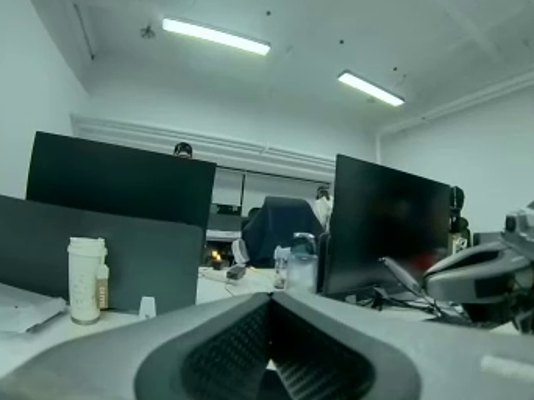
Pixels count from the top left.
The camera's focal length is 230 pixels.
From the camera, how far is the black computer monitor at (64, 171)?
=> 602 millimeters
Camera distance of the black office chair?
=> 1380 millimeters
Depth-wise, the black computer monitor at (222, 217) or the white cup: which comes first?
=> the white cup
